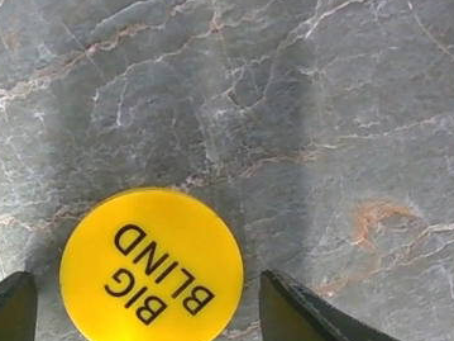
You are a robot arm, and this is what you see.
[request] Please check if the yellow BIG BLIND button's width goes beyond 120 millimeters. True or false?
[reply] False.
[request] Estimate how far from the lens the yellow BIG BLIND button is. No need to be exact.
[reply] Roughly 148 millimeters.
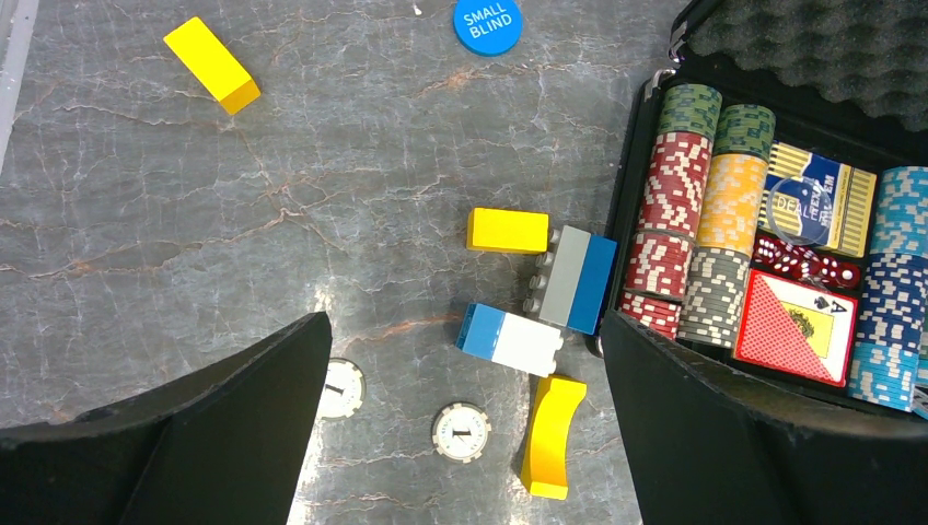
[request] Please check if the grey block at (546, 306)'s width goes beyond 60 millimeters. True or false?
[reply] False.
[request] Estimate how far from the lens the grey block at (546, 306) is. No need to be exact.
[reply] Roughly 302 millimeters.
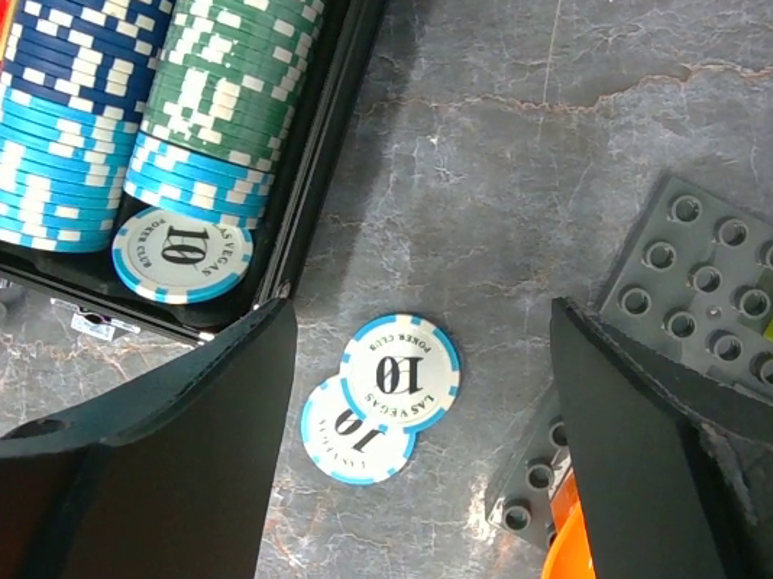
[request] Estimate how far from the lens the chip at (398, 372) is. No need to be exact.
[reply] Roughly 208 millimeters.
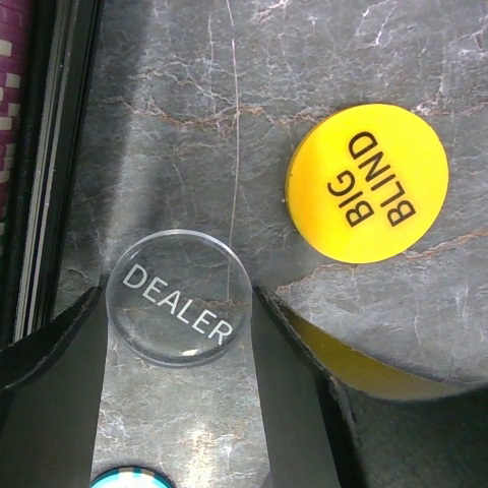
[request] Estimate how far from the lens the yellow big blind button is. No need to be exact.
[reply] Roughly 135 millimeters.
